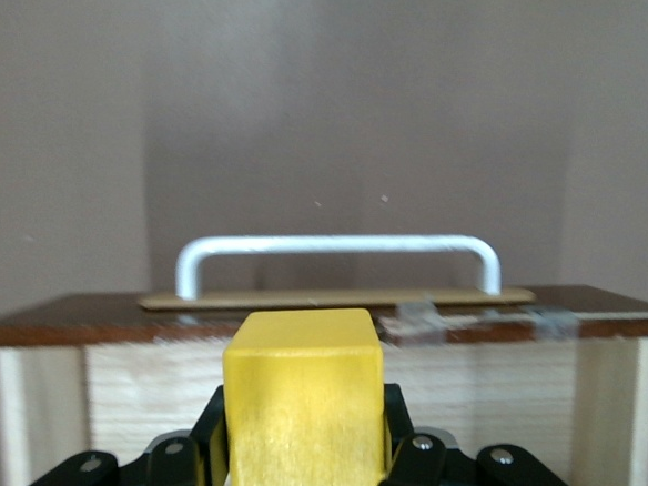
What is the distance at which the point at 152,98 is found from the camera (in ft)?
1.11

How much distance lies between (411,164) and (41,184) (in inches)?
11.72

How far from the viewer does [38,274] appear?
0.35 metres

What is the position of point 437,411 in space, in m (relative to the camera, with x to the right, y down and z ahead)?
(0.071, 0.105, 0.263)

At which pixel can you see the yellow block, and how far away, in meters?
[302, 402], 0.135 meters

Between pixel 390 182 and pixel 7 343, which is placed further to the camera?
pixel 390 182

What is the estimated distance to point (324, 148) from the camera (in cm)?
34.9

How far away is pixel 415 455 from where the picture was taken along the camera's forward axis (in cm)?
10.8

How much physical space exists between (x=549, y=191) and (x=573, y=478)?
8.65 inches

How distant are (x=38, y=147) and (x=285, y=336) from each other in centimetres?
30.7

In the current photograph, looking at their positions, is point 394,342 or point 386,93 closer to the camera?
point 394,342

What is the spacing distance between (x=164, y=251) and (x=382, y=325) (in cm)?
23.0

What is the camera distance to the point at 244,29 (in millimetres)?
333

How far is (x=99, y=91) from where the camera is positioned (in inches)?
13.27

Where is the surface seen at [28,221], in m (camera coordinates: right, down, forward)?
(-0.238, -0.017, 0.350)

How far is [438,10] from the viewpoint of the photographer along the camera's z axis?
13.19 inches

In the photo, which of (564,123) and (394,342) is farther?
(564,123)

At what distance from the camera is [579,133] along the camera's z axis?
0.35 m
